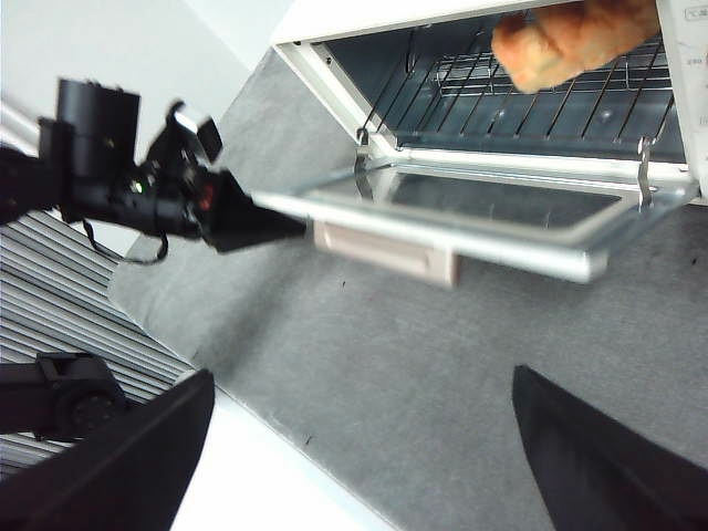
In this image, the depth of pixel (x=7, y=487) is roughly 2.9 in.
Between pixel (x=487, y=311) and pixel (x=18, y=476), the one that lies farther from the camera is pixel (x=487, y=311).
The picture puts pixel (x=73, y=375) at a depth of 17.6 in.
Along the camera's viewing axis, pixel (x=440, y=123) is 19.5 in out.
From the lens, pixel (x=604, y=272) is about 14.7 in away.
Along the camera's viewing axis, pixel (x=177, y=111) is 15.7 in out.
